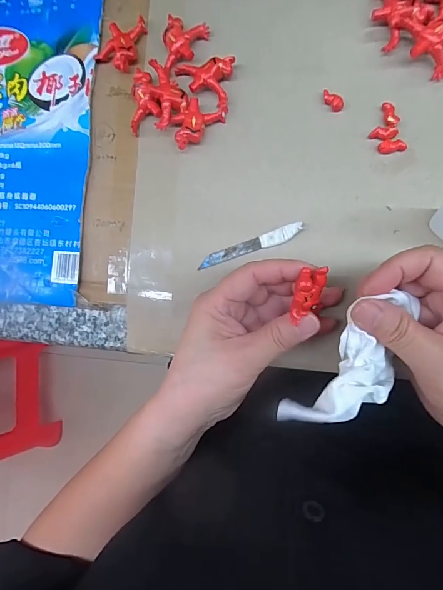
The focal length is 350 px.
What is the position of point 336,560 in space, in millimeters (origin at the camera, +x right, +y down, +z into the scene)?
(52, 119, 159)

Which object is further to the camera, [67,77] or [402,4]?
[67,77]

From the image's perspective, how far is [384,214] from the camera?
253mm

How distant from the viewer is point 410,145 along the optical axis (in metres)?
0.254

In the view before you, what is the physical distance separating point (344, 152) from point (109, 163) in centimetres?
18.6

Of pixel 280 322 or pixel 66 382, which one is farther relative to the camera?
pixel 66 382

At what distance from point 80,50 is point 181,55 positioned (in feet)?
0.303

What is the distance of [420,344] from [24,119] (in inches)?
13.68

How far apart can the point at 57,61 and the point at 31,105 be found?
4.3cm

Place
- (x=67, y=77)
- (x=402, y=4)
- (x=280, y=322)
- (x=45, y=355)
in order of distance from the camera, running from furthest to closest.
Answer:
(x=45, y=355) > (x=67, y=77) > (x=402, y=4) > (x=280, y=322)

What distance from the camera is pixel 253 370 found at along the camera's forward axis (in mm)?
213

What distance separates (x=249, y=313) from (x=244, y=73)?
0.188 m

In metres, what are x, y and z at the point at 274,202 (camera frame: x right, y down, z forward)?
(0.040, -0.069, 0.265)

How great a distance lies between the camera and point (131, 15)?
11.64 inches

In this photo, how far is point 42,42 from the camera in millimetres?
307

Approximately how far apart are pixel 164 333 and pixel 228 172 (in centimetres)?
13.5

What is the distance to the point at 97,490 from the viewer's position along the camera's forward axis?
0.822ft

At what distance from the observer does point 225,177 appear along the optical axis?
274mm

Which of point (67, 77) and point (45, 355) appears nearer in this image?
point (67, 77)

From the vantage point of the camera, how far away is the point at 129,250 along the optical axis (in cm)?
28.5

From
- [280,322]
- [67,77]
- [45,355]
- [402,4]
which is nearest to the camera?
[280,322]

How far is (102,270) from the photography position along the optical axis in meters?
0.290

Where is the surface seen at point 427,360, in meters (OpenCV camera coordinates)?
(0.106, 0.034, 0.183)
